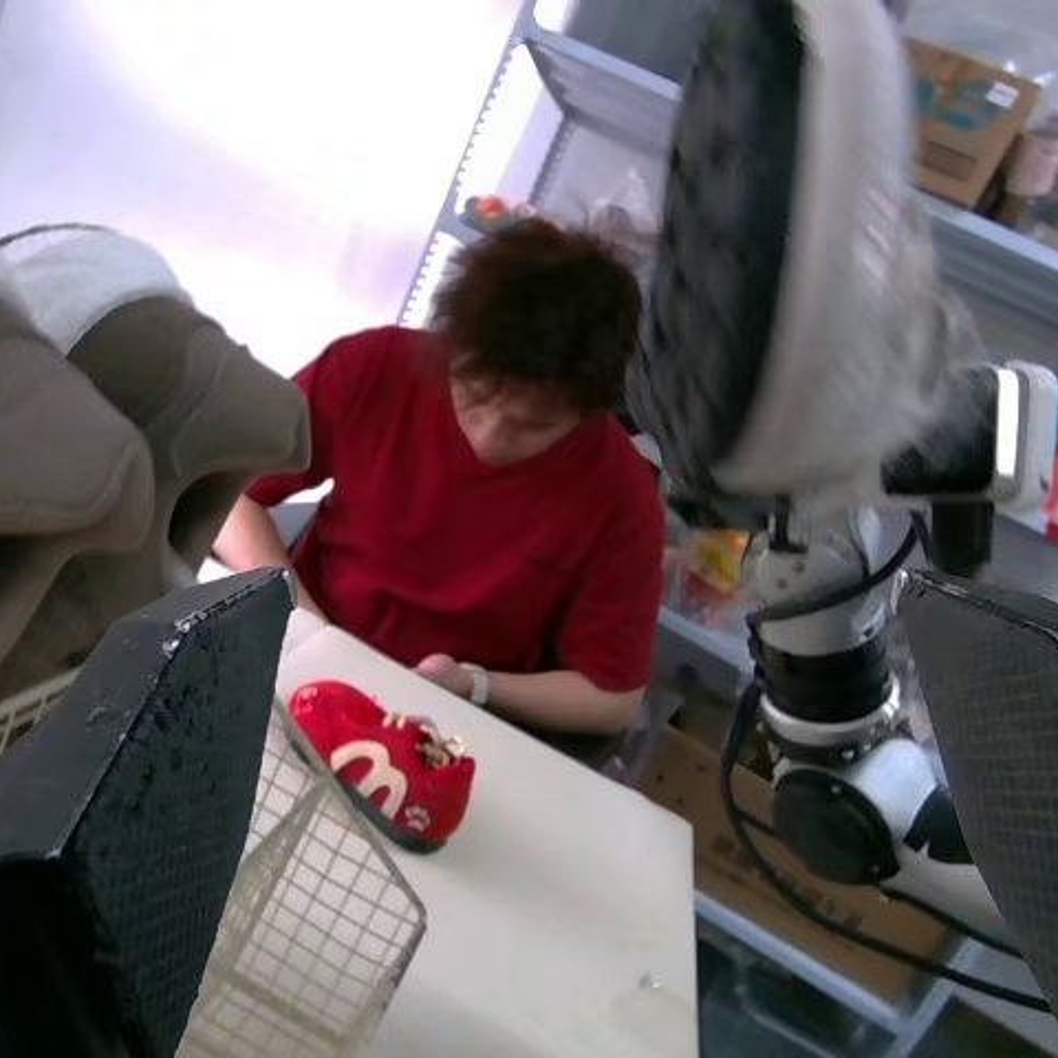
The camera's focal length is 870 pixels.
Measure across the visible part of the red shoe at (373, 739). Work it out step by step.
True span ≈ 14.5 cm
Edge pixels: (315, 681), (457, 823)
Span in pixels = √((457 − 315)² + (823 − 681)²) = 201 px
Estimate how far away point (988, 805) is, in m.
0.09
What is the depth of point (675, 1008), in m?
0.54
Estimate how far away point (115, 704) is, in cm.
6.6
